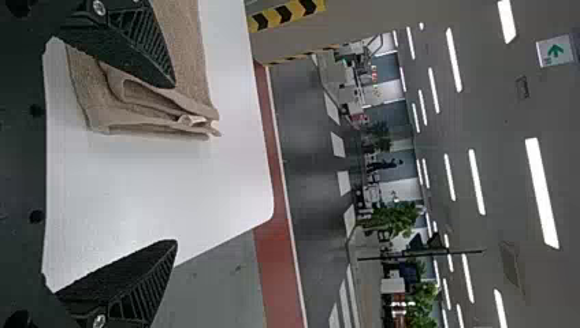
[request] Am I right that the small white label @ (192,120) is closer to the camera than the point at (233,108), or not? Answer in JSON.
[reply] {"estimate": true}
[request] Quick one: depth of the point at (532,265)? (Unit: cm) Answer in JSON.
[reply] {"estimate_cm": 395.6}
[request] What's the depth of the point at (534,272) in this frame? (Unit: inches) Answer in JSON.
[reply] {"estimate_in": 154.6}
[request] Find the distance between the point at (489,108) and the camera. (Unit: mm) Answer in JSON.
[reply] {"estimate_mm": 4612}
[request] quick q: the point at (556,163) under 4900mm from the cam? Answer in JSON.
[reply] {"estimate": true}
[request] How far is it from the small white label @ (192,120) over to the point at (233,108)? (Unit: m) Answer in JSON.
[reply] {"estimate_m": 0.170}
